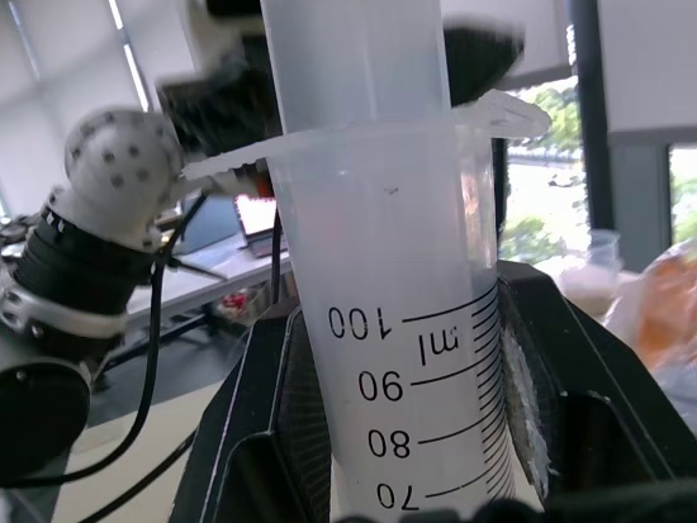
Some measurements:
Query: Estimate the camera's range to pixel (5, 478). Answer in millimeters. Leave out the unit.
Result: 236
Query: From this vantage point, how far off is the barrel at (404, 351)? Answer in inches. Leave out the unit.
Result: 2.9
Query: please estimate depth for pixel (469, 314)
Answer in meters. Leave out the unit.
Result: 0.075
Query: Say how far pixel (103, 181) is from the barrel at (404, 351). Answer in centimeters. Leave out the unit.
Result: 20.5
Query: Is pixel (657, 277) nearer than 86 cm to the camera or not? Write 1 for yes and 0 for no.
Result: 1
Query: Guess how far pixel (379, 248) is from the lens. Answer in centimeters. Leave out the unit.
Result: 7.1
